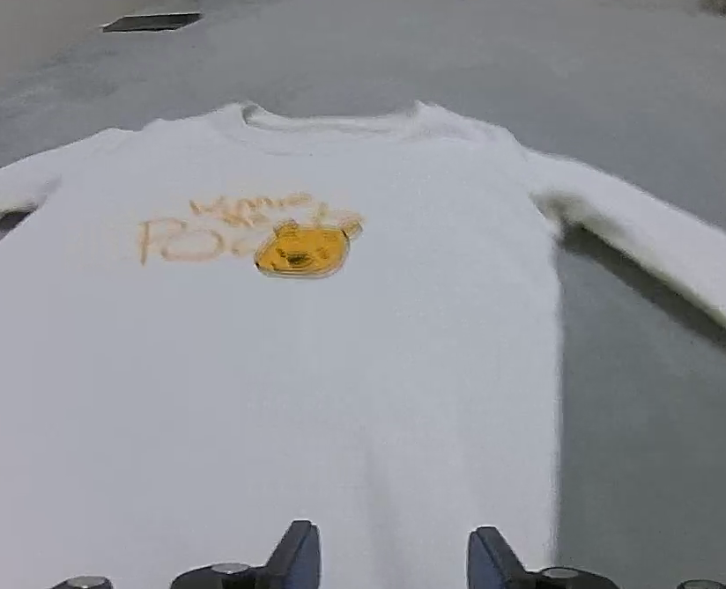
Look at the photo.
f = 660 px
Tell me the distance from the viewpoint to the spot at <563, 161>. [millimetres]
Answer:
433 mm.
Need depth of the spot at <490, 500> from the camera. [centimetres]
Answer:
20.6 cm.
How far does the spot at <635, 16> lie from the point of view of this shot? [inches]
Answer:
41.0 in.
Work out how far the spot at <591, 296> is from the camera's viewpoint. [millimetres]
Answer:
310 mm.
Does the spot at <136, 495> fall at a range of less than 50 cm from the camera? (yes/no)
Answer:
Yes.
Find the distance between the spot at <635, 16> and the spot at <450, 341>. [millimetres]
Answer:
1036 mm.
